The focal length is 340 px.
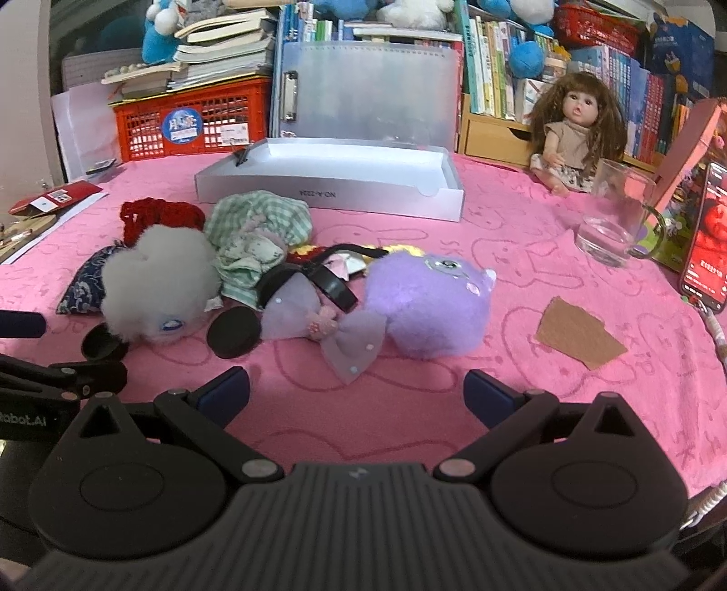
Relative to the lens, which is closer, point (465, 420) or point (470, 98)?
point (465, 420)

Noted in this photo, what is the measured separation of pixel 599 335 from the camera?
20.0cm

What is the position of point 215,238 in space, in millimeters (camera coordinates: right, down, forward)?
(-96, -34, 208)

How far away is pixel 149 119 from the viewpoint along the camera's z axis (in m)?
0.56

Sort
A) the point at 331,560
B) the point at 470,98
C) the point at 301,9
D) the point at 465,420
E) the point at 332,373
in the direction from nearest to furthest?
the point at 331,560 → the point at 465,420 → the point at 332,373 → the point at 301,9 → the point at 470,98

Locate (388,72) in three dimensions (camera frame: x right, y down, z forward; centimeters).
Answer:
(5.1, -38.9, 51.3)

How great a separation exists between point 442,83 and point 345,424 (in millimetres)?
585

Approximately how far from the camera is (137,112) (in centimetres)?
54.9

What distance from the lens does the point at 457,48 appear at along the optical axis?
480 millimetres

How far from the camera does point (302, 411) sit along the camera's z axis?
156 millimetres

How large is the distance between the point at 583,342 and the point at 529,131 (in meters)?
0.51

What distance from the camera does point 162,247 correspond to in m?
0.19

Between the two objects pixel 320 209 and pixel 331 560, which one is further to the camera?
pixel 320 209

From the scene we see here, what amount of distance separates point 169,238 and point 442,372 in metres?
0.19

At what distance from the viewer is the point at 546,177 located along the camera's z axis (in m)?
0.47

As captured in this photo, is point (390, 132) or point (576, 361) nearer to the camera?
point (576, 361)

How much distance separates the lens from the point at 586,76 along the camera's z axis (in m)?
0.40

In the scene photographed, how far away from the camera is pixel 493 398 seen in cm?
10.1

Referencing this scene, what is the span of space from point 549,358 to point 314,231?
0.22 m

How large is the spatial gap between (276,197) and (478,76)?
0.56m

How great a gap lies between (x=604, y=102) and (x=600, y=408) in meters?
0.60

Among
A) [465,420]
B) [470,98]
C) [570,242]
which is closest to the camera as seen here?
[465,420]

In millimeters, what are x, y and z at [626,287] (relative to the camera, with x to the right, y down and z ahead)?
(260, -3, 255)
